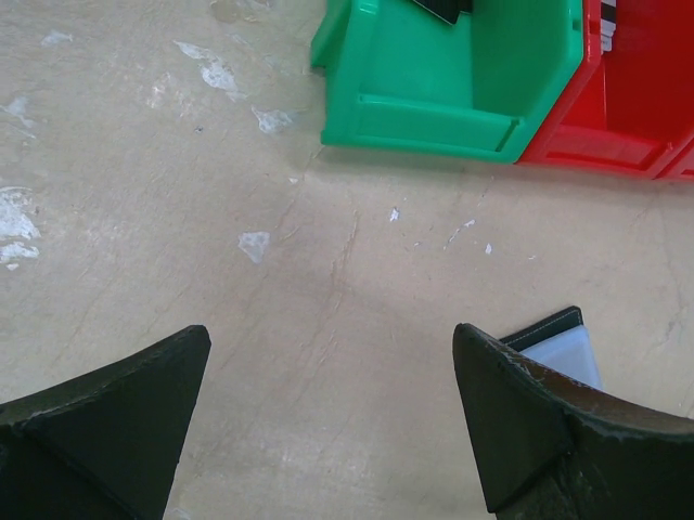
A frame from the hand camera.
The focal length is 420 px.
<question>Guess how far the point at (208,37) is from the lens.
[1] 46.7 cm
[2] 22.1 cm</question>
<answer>2</answer>
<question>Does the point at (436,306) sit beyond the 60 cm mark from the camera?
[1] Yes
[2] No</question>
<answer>2</answer>
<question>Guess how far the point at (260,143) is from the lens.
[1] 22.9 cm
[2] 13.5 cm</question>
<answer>1</answer>
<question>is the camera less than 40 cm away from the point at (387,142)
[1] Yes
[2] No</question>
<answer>1</answer>
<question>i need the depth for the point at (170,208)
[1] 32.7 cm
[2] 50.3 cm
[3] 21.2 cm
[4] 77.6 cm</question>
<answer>3</answer>
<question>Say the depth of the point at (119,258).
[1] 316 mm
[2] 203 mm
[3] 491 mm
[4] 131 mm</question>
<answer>2</answer>
